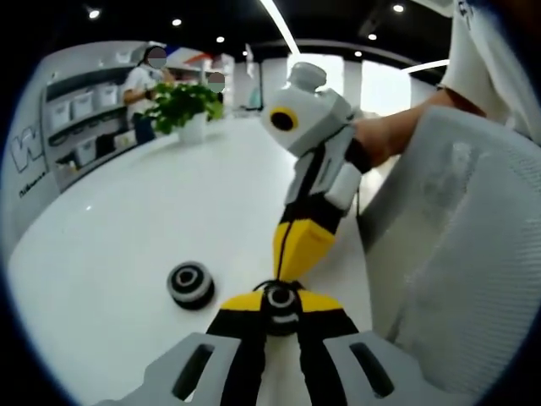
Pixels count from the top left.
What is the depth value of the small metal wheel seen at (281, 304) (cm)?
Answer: I'd estimate 11.3 centimeters.
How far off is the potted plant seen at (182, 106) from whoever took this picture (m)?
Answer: Depth: 0.560 meters.
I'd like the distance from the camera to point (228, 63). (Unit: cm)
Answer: Maybe 329.8 centimeters.
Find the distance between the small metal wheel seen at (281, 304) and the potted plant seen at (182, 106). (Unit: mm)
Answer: Approximately 749 millimeters.
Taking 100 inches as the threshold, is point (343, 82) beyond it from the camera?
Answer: Yes.
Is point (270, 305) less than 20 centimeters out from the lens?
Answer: Yes.
